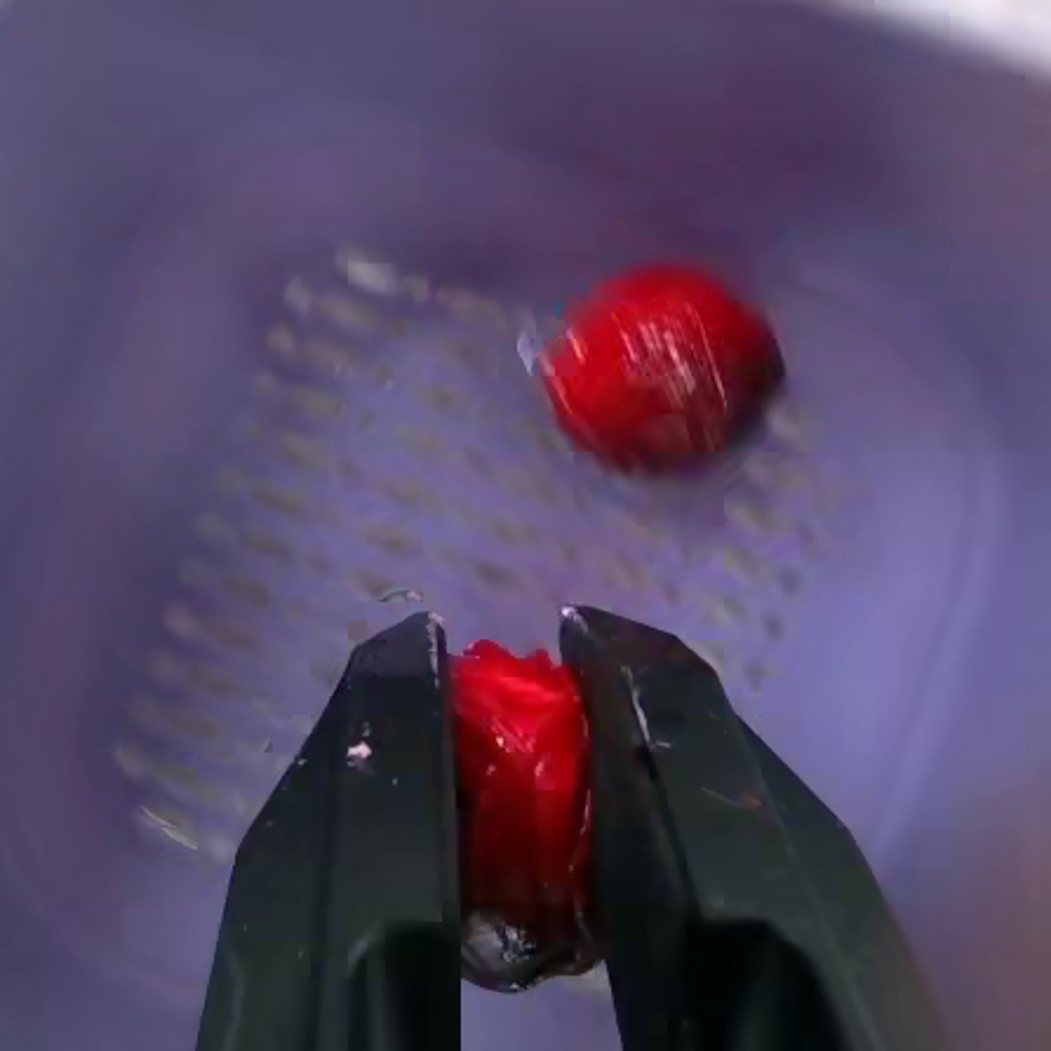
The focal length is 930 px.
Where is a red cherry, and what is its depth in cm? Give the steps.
Position in the image: (661, 363)
Opposite edges: (589, 449), (723, 289)
Size in the image = sqrt((723 - 589)^2 + (449 - 289)^2) = 209 px
Actual size: about 3.3 cm
Distance = focal length * actual size / size in the image = 930 * 3.3 / 209 = 14.7 cm
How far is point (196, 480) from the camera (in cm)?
16.3
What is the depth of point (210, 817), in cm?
16.4
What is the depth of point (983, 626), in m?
0.153
